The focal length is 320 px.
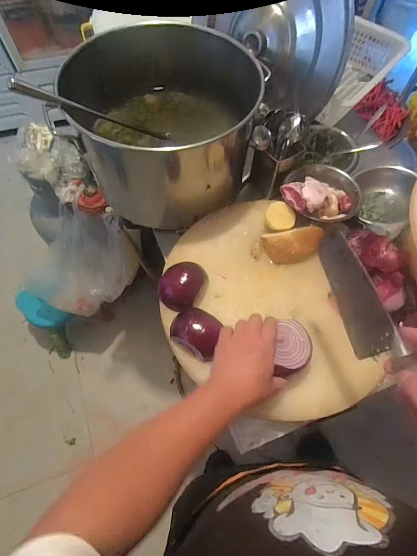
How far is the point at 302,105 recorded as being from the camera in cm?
58.8

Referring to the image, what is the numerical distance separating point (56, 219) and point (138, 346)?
0.62m

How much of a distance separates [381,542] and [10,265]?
1503mm

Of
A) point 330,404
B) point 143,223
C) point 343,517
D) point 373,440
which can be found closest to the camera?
point 343,517

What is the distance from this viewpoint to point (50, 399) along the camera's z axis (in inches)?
49.13

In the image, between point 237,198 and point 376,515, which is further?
point 237,198

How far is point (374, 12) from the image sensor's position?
2.09 metres

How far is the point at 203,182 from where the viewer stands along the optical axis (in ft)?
1.95

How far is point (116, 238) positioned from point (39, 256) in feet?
2.31

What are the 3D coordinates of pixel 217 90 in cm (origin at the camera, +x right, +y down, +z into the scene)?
(1.8, -37.4, 63.3)

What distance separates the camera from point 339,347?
509 millimetres

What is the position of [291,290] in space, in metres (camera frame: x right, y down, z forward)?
(0.146, 0.023, 0.559)

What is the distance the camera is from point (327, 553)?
217mm

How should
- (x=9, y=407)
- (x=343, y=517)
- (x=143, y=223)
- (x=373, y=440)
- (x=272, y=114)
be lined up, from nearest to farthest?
(x=343, y=517), (x=272, y=114), (x=143, y=223), (x=373, y=440), (x=9, y=407)

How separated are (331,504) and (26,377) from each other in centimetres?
130.1

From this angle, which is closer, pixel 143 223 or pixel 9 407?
pixel 143 223

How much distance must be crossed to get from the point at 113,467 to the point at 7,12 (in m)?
2.05

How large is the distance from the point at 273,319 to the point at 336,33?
472 mm

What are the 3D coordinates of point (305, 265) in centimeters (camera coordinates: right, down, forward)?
(17.4, -2.2, 57.2)

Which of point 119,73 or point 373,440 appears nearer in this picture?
point 119,73

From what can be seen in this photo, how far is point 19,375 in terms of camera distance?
1255 mm

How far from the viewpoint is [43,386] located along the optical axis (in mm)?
1254

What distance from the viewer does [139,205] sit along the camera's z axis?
630 mm
